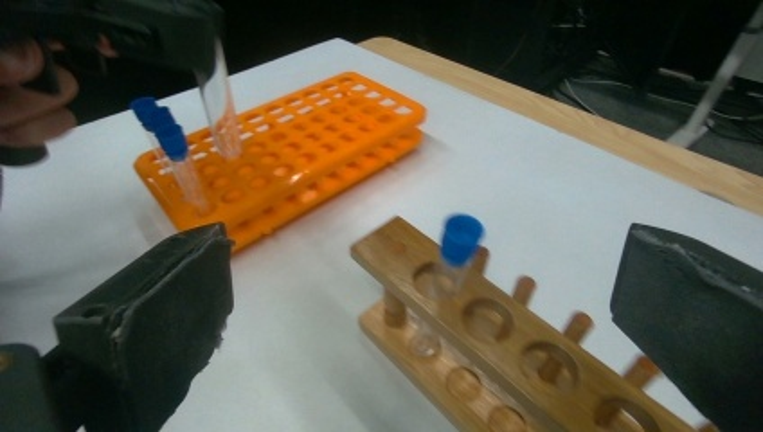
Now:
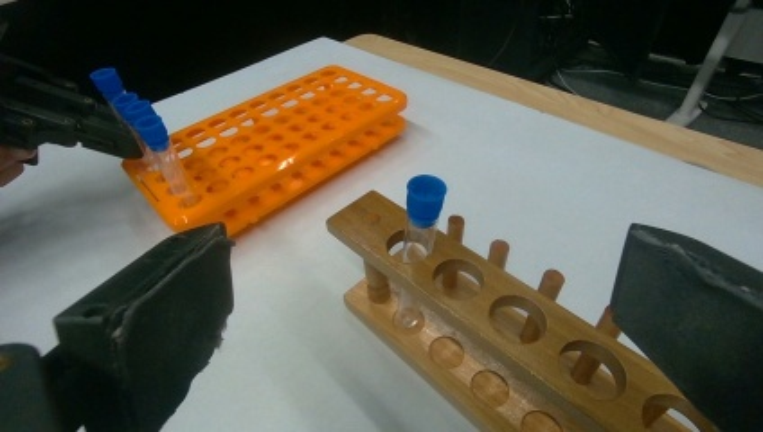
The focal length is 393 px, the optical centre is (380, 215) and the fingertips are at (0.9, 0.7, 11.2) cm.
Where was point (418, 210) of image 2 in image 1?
[454, 252]
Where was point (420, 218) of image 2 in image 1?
[453, 258]
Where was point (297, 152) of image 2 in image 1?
[314, 163]
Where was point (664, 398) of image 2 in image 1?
out of view
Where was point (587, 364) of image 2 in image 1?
[609, 409]
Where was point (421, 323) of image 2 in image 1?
[438, 352]
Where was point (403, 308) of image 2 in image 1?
[421, 336]
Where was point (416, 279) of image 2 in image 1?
[443, 317]
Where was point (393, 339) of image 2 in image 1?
[408, 366]
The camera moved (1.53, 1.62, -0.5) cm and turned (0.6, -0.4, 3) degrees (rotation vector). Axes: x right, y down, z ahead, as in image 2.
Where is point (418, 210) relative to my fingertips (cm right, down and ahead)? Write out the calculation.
Same point in image 1: (454, 252)
Lens distortion: small
With the camera's turn undone = (454, 252) rotated by (-0.6, 0.4, -3) degrees = (459, 252)
Disparity in y = 252 - 210 = 42 px
Pixels from centre = 252 - 215 = 37 px
Depth = (focal length × move down - pixels from centre × move ahead) / disparity = (393 × 1.62 - 37 × (-0.5)) / 42 = (636.66 - (-18.5)) / 42 = 655.16 / 42 = 15.6 cm
Right of the camera = (x - centre x) × depth / focal length = (418 - 380) × 15.6 / 393 = 1.5 cm
Down from the camera = (y - centre y) × depth / focal length = (210 - 215) × 15.6 / 393 = -0.2 cm
From the fingertips = (right, down, depth) - fingertips = (1.5, -0.2, 15.6) - (0.9, 0.7, 11.2) = (0.6, -0.9, 4.4) cm
Between the fingers? no
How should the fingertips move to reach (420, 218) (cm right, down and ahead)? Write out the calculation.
Same point in image 1: (453, 258)
Lens distortion: small
With the camera's turn undone = (453, 258) rotated by (-0.6, 0.4, -3) degrees = (458, 258)
Disparity in y = 258 - 218 = 40 px
Pixels from centre = 258 - 215 = 43 px
Depth = (focal length × move down - pixels from centre × move ahead) / disparity = (393 × 1.62 - 43 × (-0.5)) / 40 = (636.66 - (-21.5)) / 40 = 658.16 / 40 = 16.5 cm
Right of the camera = (x - centre x) × depth / focal length = (420 - 380) × 16.5 / 393 = 1.7 cm
Down from the camera = (y - centre y) × depth / focal length = (218 - 215) × 16.5 / 393 = 0.1 cm
From the fingertips = (right, down, depth) - fingertips = (1.7, 0.1, 16.5) - (0.9, 0.7, 11.2) = (0.8, -0.6, 5.3) cm
Between the fingers? no
